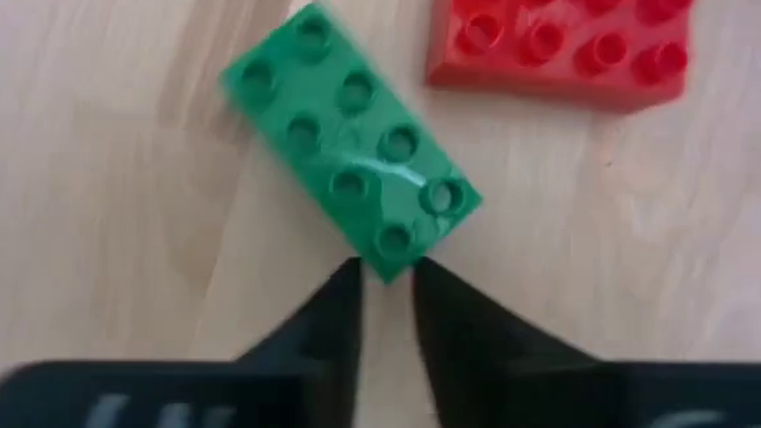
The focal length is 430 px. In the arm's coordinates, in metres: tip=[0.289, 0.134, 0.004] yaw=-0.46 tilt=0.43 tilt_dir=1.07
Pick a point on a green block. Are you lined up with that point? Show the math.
Green block: pixel (375, 170)
Spot straight below the gripper: (385, 273)
Gap right in the image ≈ -0.003 m
Gap up in the image ≈ 0.026 m
Image right, in the arm's axes = (cos(yaw), sin(yaw)) = (cos(-0.46), sin(-0.46)) = (0.896, -0.444)
Image up, in the arm's axes = (-sin(yaw), cos(yaw)) = (0.444, 0.896)
Move = gap right × image right + gap up × image up = -0.003 × (0.896, -0.444) + 0.026 × (0.444, 0.896) = (0.009, 0.025) m
Target = tip + move = (0.289, 0.134) + (0.009, 0.025) = (0.298, 0.159) m
Distance to move = √(0.009² + 0.025²) = 0.027 m
Lined up (within 0.02 m)? 0.027 ≥ 0.02, so no
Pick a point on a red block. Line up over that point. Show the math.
Red block: pixel (567, 30)
Spot straight below the gripper: (385, 273)
Gap right in the image ≈ 0.046 m
Gap up in the image ≈ 0.062 m
Image right, in the arm's axes = (cos(yaw), sin(yaw)) = (cos(-0.46), sin(-0.46)) = (0.896, -0.444)
Image up, in the arm's axes = (-sin(yaw), cos(yaw)) = (0.444, 0.896)
Move = gap right × image right + gap up × image up = 0.046 × (0.896, -0.444) + 0.062 × (0.444, 0.896) = (0.069, 0.035) m
Target = tip + move = (0.289, 0.134) + (0.069, 0.035) = (0.358, 0.169) m
Distance to move = √(0.069² + 0.035²) = 0.077 m
Lined up before moving (within 0.02 m)? 0.077 ≥ 0.02, so no
